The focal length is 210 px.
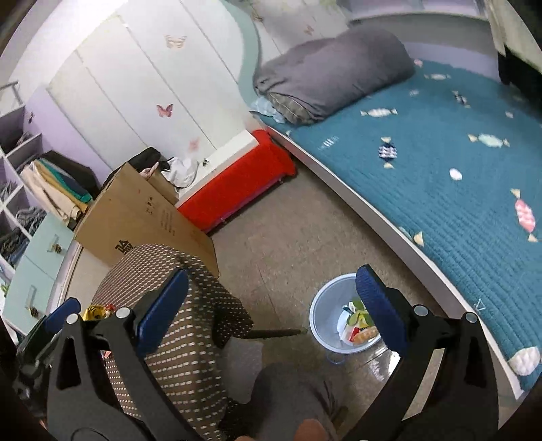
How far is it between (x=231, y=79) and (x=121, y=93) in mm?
817

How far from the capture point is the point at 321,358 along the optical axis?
2.189 ft

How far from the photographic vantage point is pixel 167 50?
978 millimetres

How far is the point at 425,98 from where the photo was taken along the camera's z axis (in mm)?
664

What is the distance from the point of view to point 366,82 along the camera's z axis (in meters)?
0.832

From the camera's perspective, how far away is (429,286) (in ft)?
1.313

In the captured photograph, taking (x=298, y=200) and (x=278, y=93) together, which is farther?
(x=298, y=200)

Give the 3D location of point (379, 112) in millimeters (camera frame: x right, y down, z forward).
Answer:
(478, -429, 765)

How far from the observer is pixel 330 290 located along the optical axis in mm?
624

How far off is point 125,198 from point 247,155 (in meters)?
0.758

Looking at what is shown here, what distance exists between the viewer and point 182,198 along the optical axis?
4.251 ft

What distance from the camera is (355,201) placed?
25.48 inches

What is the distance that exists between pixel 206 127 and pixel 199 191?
500mm

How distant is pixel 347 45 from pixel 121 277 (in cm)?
132.8

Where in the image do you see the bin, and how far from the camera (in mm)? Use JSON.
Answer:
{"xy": [325, 305], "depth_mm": 641}

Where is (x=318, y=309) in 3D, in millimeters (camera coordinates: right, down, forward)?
(151, 324, 609)

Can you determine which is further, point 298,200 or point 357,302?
point 298,200

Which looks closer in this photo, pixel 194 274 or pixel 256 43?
pixel 194 274
